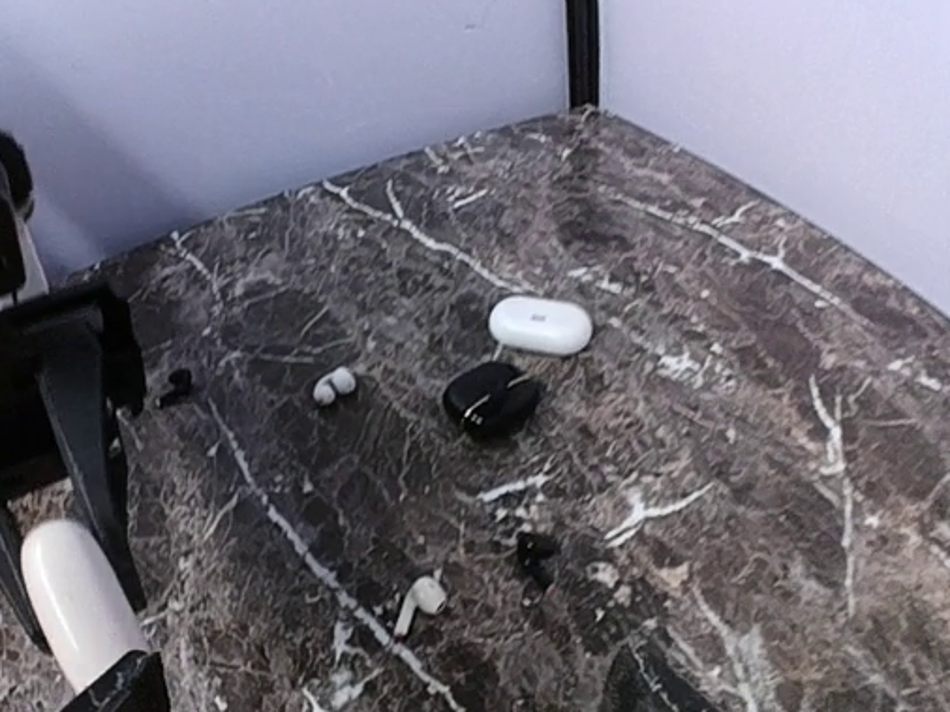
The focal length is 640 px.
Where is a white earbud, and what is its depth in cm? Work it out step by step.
Position in the image: (425, 596)
Endpoints: (394, 629), (440, 584)
Apparent span = √((440 − 394)² + (629 − 584)²) = 64 px
Physical span ≈ 3.0 cm
Depth = focal length × physical span / apparent span = 640 × 3.0 / 64 = 30.0 cm
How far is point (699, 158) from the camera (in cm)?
58.8
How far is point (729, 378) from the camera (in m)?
0.369
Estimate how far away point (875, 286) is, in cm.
40.9
